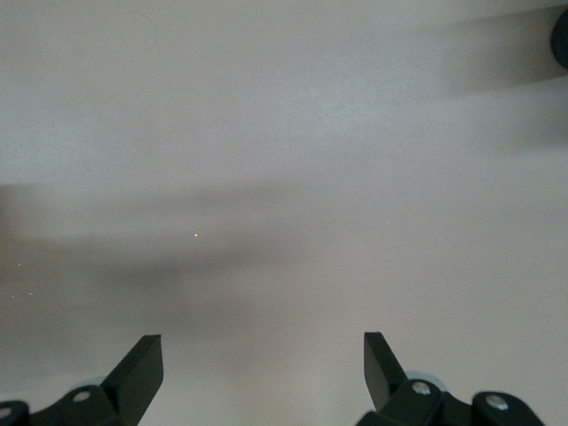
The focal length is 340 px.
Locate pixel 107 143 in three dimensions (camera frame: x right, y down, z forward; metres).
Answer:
(-0.283, -0.113, 0.542)

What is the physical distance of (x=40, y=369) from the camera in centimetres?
62.7

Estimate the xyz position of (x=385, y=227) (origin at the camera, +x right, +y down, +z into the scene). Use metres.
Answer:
(0.161, 0.021, 0.557)

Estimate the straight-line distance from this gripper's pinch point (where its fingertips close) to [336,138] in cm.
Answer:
41.7

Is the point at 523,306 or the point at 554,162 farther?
the point at 523,306

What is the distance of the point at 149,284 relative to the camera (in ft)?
1.93

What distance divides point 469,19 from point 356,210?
321 mm

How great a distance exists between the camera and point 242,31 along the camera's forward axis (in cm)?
50.4

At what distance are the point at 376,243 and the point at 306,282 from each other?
0.437 ft

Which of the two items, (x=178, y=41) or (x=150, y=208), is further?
(x=150, y=208)

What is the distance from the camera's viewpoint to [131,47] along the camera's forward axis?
51.3 centimetres

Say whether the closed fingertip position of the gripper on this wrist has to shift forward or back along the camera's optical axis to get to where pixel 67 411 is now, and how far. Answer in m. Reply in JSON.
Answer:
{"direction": "back", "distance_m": 0.062}

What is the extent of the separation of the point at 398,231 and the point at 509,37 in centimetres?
32.5

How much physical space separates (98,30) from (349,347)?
25.55 inches

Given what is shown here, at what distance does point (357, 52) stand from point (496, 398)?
0.50 meters

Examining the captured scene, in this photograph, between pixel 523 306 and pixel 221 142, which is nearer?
pixel 221 142

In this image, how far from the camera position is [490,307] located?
57.9 cm

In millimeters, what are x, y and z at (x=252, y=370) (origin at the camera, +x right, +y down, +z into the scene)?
(-61, 281, 615)

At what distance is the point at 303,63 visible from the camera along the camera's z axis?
0.51 m

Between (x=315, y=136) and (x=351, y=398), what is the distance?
470 millimetres

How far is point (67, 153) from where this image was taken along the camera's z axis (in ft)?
1.79

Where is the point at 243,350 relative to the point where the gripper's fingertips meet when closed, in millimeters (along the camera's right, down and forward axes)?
(-65, 181, 444)

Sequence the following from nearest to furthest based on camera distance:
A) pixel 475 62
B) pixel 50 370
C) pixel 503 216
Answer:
pixel 475 62
pixel 503 216
pixel 50 370

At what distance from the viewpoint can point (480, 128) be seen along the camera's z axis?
0.52 m

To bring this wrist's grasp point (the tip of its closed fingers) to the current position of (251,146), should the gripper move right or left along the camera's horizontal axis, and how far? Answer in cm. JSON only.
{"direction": "left", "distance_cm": 4.3}

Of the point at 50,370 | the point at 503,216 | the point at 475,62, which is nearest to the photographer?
the point at 475,62

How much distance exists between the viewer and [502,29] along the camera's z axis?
1.617 ft
